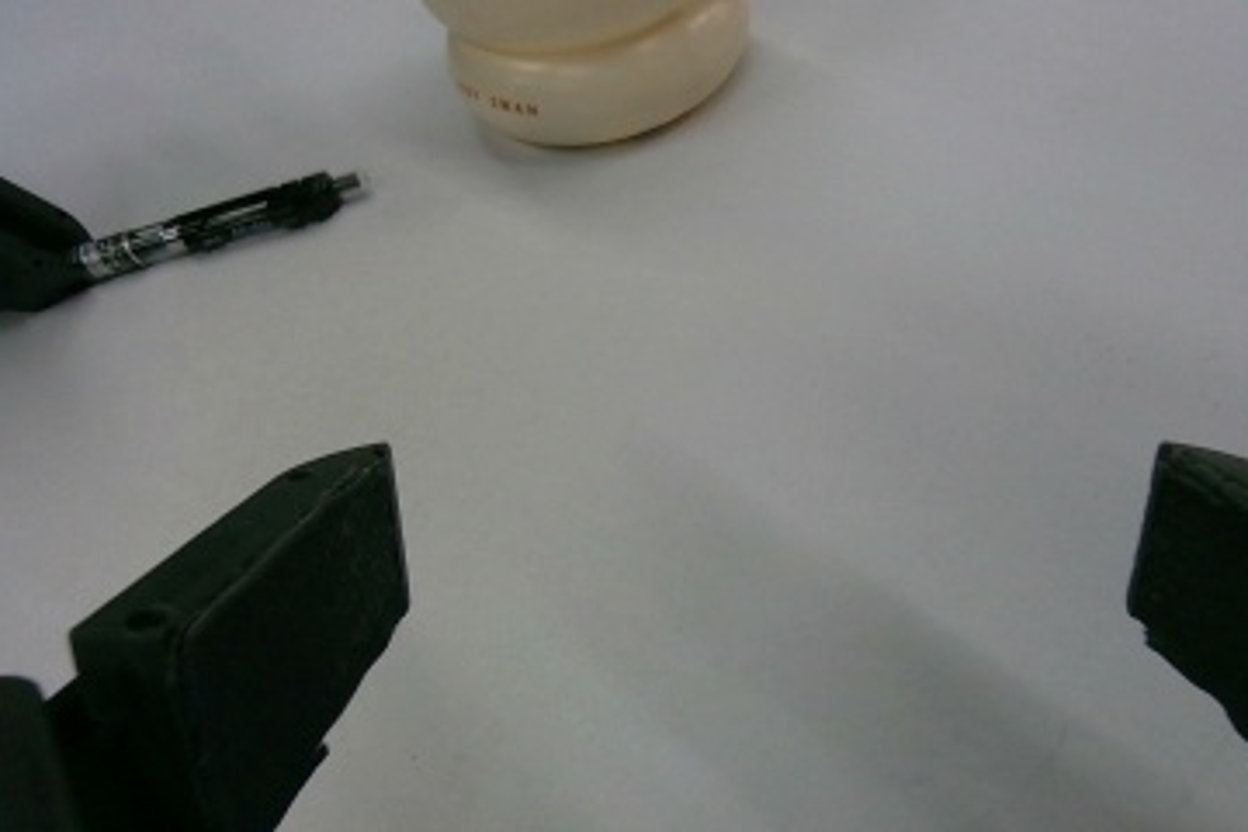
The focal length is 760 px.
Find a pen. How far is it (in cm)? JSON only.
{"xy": [275, 209], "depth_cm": 24.2}
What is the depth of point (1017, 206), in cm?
20.1
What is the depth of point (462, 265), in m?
0.221
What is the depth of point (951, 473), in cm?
15.7
